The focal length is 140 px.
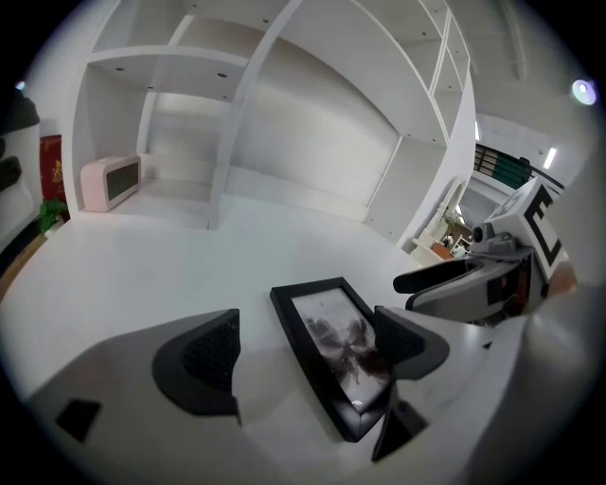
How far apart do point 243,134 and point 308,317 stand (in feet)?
1.65

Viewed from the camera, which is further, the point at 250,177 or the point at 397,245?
the point at 397,245

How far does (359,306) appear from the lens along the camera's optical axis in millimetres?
168

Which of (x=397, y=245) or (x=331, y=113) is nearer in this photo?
(x=331, y=113)

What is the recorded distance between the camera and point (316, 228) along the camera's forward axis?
387 millimetres

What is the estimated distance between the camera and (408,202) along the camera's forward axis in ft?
1.83

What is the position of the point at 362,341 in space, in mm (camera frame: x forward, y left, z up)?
(127, -59, -106)

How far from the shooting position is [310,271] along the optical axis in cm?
21.4

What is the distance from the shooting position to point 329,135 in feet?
1.51

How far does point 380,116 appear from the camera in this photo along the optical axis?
1.540 ft

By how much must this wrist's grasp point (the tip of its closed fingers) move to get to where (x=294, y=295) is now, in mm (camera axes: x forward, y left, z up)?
(40, 21, -6)

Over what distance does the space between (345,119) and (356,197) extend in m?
0.36

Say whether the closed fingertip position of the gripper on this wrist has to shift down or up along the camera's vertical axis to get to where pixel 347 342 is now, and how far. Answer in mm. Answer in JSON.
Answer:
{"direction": "down", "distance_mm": 48}

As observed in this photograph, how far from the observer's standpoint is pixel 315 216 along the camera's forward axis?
1.617ft

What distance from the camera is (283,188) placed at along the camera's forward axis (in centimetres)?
46.6

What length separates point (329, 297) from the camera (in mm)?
169

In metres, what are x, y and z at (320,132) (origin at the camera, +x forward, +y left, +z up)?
(0.442, -0.052, 0.394)

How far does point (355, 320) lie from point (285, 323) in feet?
0.28

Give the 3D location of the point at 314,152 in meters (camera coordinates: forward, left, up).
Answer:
(0.481, -0.033, 0.328)

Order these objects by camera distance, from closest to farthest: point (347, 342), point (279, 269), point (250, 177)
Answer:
point (347, 342) → point (279, 269) → point (250, 177)

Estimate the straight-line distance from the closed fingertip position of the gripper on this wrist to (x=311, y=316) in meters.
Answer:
0.04

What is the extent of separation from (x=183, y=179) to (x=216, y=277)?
1.235 feet

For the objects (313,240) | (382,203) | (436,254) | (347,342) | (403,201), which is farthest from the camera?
(436,254)

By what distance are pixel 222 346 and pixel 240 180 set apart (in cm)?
42.7

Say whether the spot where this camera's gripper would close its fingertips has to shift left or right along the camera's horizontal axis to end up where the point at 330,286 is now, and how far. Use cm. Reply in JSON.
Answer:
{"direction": "right", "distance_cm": 2.5}

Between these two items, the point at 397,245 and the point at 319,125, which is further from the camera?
the point at 397,245

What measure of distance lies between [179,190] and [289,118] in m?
0.39
